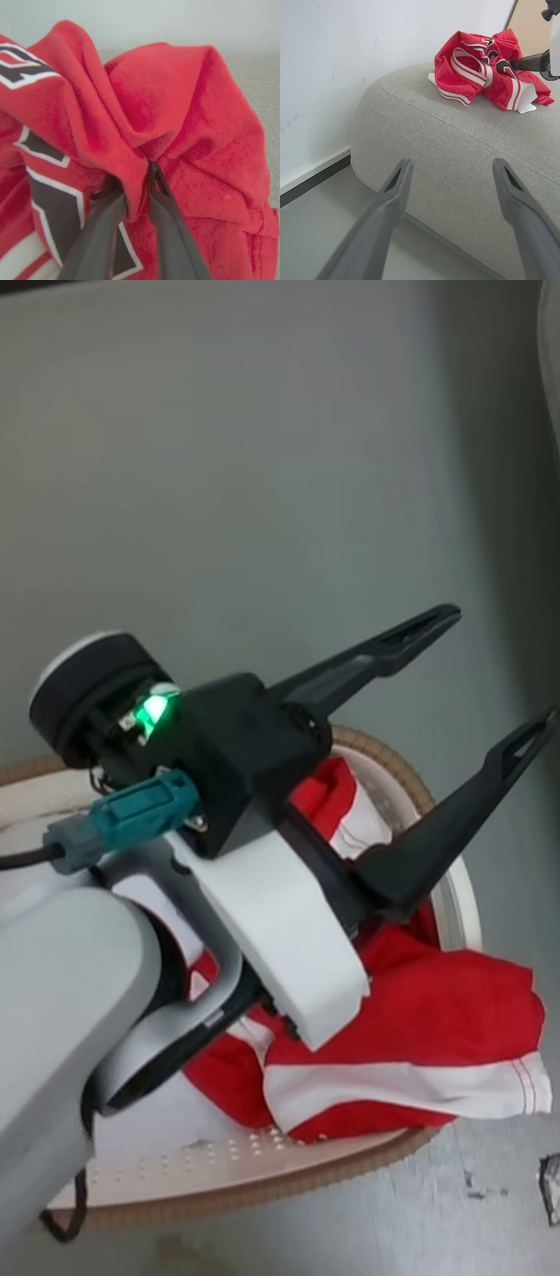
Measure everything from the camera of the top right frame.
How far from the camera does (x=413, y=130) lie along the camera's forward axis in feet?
1.120

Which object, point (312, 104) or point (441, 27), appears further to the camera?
point (441, 27)

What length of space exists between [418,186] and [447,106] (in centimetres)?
15.3

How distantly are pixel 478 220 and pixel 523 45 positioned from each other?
1411mm

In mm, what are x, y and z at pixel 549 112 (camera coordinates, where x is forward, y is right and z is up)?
(361, 256, 55)

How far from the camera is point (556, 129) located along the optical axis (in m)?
0.324

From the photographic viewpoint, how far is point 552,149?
0.291 metres

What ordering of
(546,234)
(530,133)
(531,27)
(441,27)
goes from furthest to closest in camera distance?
(531,27) > (441,27) > (530,133) > (546,234)

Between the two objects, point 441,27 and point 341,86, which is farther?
point 441,27

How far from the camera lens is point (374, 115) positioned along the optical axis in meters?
0.378

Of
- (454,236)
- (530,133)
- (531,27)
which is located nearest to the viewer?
(530,133)

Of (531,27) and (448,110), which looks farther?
(531,27)

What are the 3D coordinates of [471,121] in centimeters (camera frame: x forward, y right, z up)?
(32.3, 8.7, 3.1)

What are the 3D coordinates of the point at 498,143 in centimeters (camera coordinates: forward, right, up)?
(29.9, 12.4, -0.4)

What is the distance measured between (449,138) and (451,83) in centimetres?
9.5

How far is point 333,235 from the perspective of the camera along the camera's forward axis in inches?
18.38

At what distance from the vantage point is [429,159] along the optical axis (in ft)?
1.093

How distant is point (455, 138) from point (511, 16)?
4.910ft

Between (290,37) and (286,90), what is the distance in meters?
0.094

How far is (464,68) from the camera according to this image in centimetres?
32.7

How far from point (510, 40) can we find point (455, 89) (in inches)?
5.29

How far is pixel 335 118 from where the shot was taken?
0.525 metres

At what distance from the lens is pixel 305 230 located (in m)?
0.467
